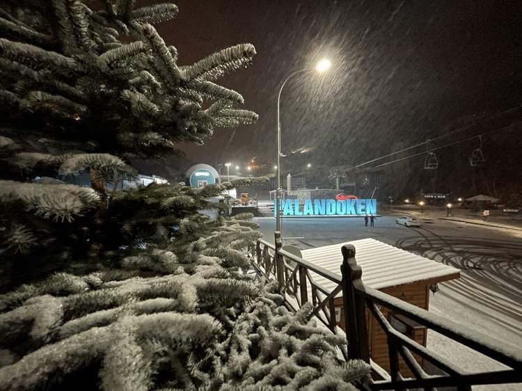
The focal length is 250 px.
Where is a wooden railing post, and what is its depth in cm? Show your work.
Position in the image: (353, 307)
Endpoints: (346, 244), (360, 358)
Size in the image = sqrt((360 - 346)^2 + (358 - 244)^2) = 115 px
Actual size: about 105.8 cm
Distance from the camera = focal length * actual size / size in the image = 250 * 105.8 / 115 = 230.0 cm
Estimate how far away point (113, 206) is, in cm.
203.1
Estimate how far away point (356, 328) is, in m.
2.27
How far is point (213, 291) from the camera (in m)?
1.70
